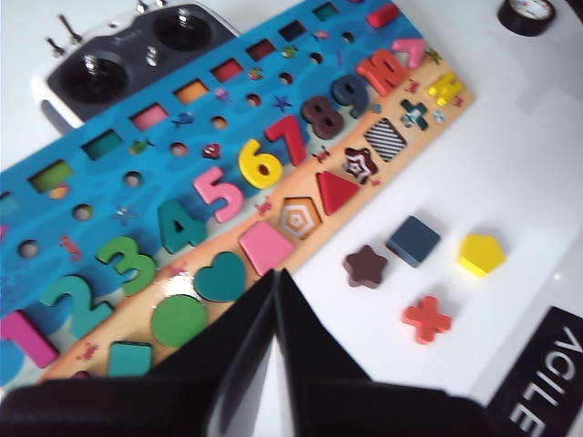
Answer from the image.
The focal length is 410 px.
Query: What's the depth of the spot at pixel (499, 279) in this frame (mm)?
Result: Depth: 353 mm.
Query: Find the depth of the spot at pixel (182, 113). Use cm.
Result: Roughly 32.6 cm from the viewpoint.
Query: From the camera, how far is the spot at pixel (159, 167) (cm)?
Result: Looks like 30.9 cm.
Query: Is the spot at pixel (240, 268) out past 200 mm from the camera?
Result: Yes.
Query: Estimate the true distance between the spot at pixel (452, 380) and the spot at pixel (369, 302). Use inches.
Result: Approximately 3.2 in.
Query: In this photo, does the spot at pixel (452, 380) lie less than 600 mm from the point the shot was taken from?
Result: Yes.
